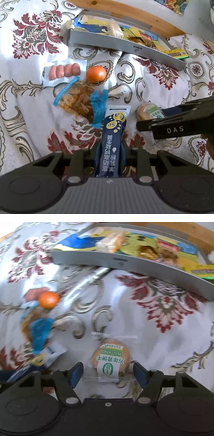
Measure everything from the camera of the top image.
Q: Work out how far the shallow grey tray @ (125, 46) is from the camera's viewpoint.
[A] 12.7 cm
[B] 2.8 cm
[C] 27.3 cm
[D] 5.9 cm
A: [C] 27.3 cm
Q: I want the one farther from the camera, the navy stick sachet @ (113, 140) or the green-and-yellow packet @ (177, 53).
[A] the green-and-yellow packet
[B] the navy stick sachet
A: [A] the green-and-yellow packet
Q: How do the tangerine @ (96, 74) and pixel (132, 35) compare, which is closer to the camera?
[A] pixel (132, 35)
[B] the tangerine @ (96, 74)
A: [B] the tangerine @ (96, 74)
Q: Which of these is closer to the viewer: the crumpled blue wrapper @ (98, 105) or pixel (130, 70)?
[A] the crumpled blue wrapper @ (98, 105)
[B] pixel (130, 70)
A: [A] the crumpled blue wrapper @ (98, 105)
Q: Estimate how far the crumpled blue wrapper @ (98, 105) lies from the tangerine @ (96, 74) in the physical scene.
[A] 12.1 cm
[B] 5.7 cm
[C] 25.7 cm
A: [B] 5.7 cm
